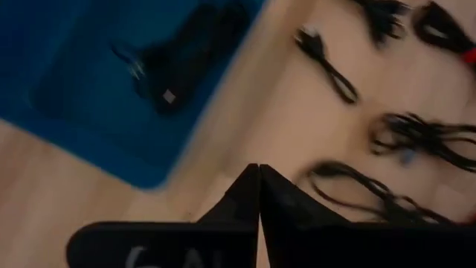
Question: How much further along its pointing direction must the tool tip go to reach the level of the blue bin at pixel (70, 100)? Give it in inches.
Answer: 6.1 in.

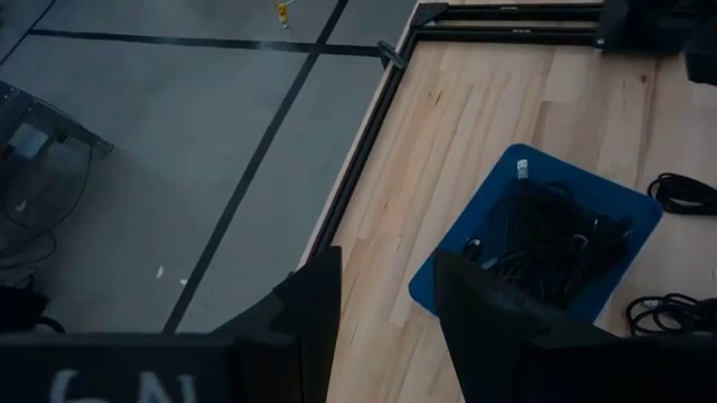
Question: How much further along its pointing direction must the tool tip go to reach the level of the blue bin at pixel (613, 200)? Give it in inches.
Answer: 12.6 in.

